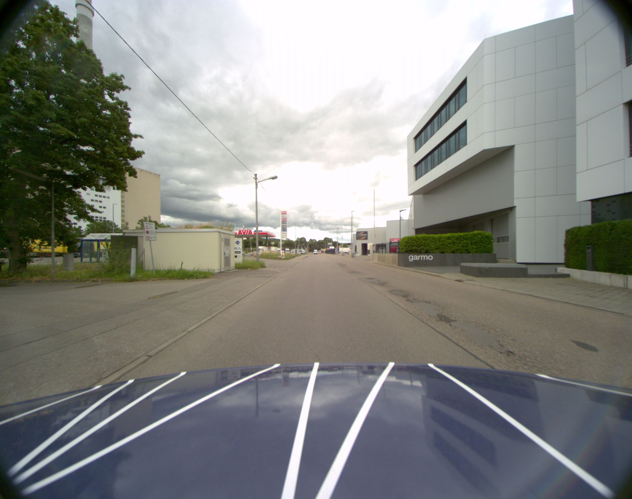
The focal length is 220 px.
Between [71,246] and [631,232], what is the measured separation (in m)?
25.6

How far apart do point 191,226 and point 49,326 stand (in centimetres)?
1065

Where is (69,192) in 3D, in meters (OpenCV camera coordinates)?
(-14.86, -3.56, 13.33)

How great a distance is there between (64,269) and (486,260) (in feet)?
98.6

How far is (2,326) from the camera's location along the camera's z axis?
4849mm

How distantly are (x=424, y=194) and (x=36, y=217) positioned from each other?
34.1 metres

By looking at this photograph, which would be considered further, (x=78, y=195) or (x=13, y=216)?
(x=78, y=195)

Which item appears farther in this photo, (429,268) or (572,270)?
(429,268)

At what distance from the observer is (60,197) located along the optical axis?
14.7 meters

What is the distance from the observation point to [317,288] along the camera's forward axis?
31.5 feet

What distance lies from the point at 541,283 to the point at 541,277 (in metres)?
1.12

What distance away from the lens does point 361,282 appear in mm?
11302

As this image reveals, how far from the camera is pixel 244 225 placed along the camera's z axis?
72.9m

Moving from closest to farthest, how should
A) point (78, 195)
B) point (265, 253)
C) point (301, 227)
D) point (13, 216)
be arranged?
point (13, 216) → point (78, 195) → point (265, 253) → point (301, 227)

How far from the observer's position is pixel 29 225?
11.5 metres

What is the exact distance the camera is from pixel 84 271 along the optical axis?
44.7ft

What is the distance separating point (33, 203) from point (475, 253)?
27385mm

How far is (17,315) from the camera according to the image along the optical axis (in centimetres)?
564

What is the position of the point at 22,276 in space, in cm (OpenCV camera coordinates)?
(-1559, 128, 1171)

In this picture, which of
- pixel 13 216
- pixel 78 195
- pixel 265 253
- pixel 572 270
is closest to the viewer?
pixel 572 270

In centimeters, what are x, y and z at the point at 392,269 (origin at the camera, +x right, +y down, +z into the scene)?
(609, 140, 1799)

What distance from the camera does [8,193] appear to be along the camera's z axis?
10365mm

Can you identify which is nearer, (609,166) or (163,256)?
(609,166)
